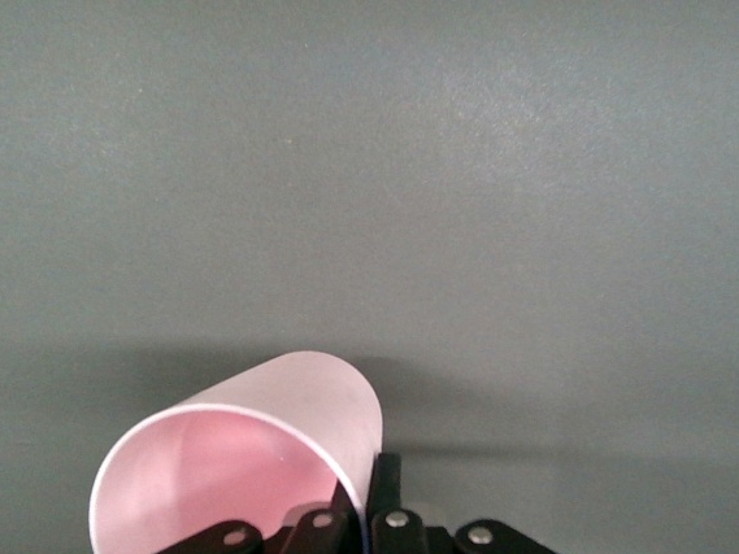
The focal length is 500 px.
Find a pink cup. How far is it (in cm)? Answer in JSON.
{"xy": [256, 448], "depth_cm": 20.2}
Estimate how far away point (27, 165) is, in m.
0.217
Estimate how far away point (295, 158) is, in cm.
21.8
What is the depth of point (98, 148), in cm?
21.6
